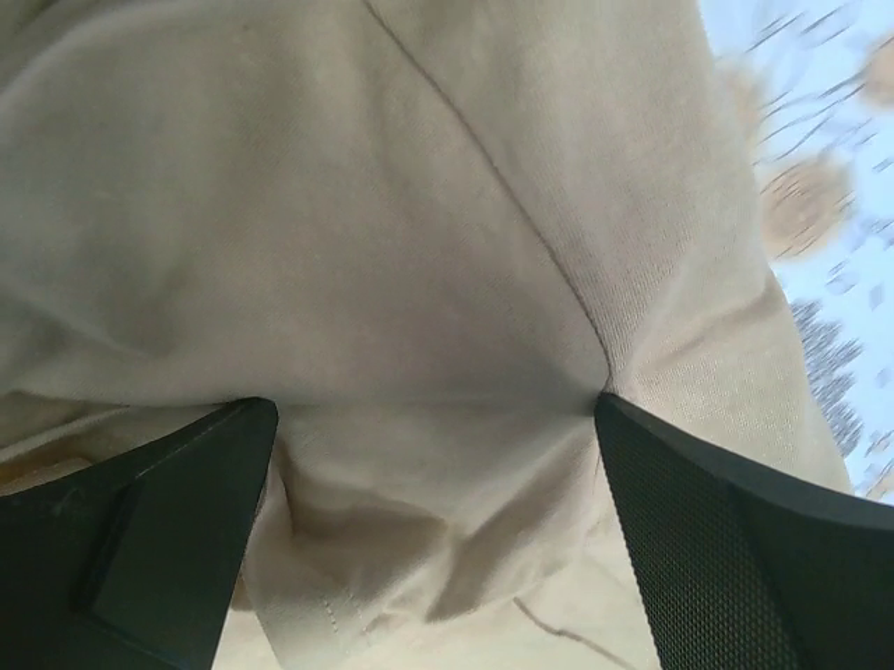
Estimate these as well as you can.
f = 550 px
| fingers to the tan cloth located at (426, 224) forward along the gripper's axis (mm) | 17 |
